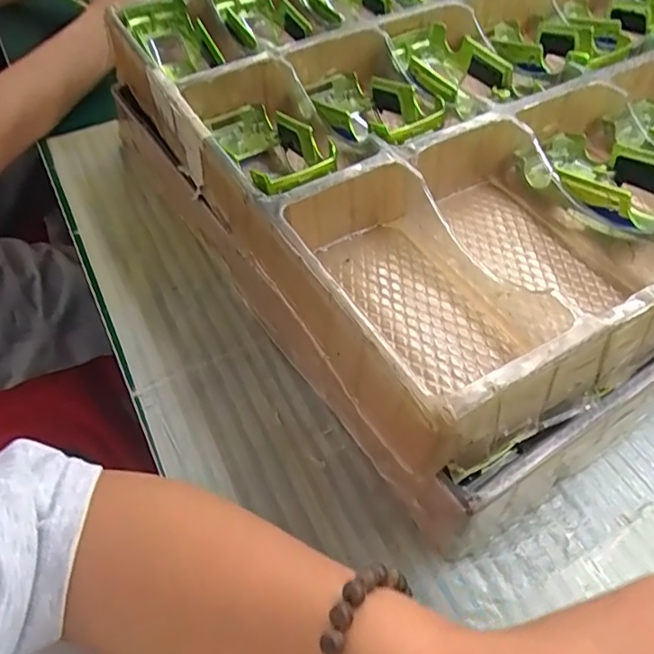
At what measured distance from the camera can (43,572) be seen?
233mm

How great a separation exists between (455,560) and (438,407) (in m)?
0.10

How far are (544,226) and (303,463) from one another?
203mm

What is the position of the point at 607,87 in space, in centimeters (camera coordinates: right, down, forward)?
(17.9, -15.3, 36.5)

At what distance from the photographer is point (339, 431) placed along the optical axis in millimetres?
327

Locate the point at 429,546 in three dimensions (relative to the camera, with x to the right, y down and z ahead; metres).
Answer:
(0.052, 0.111, 0.289)

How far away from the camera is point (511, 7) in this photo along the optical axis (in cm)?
48.1

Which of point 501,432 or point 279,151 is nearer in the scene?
point 501,432

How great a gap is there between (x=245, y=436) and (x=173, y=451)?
4.2 cm

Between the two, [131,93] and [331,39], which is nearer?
[331,39]

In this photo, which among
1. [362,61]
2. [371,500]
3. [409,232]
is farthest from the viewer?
[362,61]

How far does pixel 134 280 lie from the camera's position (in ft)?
1.34

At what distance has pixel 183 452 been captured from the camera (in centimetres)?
33.1

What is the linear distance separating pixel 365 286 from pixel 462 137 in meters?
0.11

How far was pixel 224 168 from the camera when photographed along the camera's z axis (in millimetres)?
341

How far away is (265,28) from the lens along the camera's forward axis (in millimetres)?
518

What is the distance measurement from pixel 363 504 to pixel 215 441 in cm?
9.4

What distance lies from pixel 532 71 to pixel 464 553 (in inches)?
13.30

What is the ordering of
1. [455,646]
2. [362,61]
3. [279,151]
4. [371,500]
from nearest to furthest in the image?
[455,646]
[371,500]
[279,151]
[362,61]

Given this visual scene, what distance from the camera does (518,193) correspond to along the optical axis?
0.37 metres

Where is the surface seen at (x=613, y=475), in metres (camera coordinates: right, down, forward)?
(0.153, 0.079, 0.305)

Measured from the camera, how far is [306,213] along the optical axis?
318 millimetres
